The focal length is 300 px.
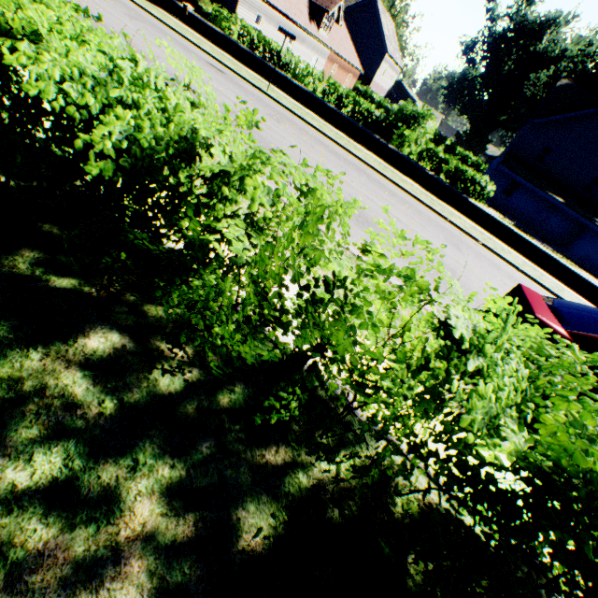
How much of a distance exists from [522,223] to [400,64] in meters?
37.8

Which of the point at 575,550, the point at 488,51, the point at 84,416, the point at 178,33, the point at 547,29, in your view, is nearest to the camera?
the point at 575,550

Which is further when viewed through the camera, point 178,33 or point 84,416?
point 178,33

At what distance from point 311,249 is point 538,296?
16.0 ft

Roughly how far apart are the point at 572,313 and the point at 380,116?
49.3 feet

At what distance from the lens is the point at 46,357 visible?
7.14ft

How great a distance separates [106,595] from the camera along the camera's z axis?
154cm

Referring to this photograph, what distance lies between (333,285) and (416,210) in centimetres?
1106

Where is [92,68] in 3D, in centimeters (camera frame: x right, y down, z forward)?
(-126, -141, 183)

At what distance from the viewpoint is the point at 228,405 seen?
8.37 ft

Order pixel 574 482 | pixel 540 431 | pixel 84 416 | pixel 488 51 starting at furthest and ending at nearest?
pixel 488 51
pixel 84 416
pixel 574 482
pixel 540 431

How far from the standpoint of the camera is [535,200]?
1149 inches

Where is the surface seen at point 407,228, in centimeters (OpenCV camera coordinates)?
(328, -213, 902)

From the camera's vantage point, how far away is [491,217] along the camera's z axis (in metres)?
14.7

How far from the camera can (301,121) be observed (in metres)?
13.5

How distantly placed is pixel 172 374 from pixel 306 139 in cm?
1134

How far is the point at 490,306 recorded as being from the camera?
6.94 feet

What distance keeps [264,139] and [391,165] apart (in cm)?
955

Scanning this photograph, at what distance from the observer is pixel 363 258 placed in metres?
5.73

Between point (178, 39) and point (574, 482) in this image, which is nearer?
point (574, 482)

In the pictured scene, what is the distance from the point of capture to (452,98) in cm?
6775

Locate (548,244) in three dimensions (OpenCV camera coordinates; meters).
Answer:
(21.41, -4.68, 25.61)
